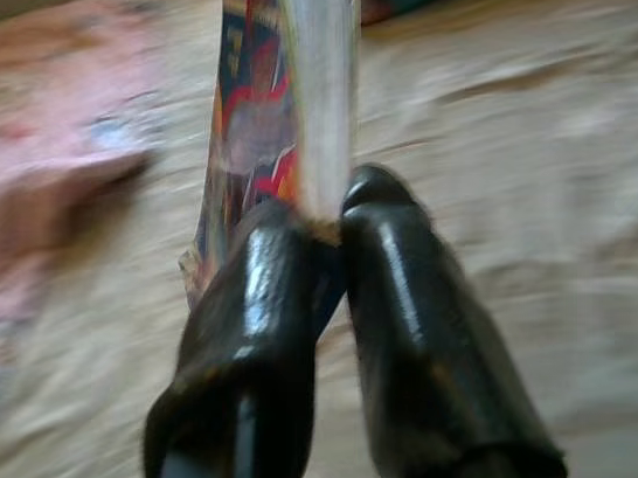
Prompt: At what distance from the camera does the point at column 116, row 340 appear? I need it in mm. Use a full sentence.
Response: From the lens, the point at column 116, row 340 is about 488 millimeters away.

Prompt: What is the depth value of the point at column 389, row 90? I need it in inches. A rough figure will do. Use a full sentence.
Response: Looking through the camera, the point at column 389, row 90 is about 29 inches away.

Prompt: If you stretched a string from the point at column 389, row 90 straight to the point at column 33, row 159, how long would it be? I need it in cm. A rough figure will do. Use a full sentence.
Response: The point at column 33, row 159 lies at a distance from the point at column 389, row 90 of about 57 centimeters.

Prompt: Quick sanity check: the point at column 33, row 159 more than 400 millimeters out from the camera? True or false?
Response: True

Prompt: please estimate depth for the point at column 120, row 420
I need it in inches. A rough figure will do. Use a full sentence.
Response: In this image, the depth of the point at column 120, row 420 is roughly 17 inches.

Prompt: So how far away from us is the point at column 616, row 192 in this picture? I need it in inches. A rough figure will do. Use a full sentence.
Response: The z-distance from the camera to the point at column 616, row 192 is 20 inches.

